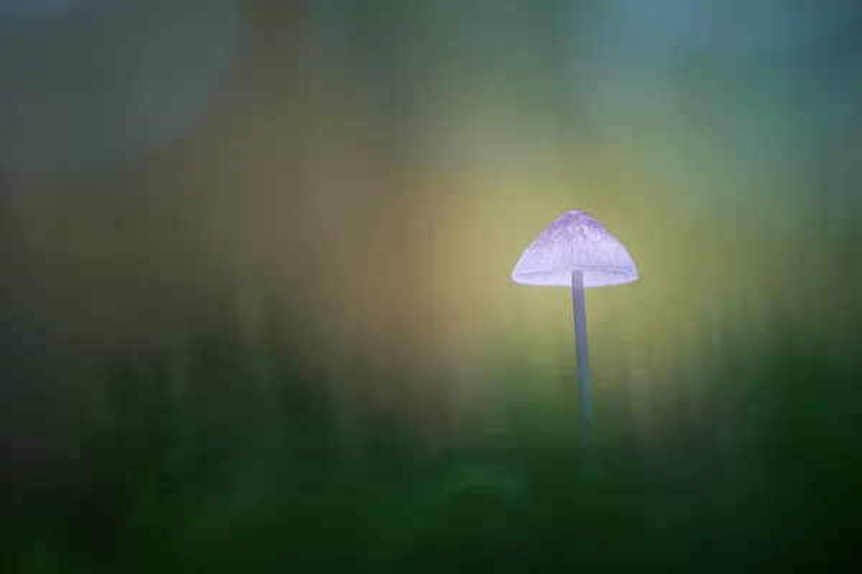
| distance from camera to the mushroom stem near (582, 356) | 4 inches |
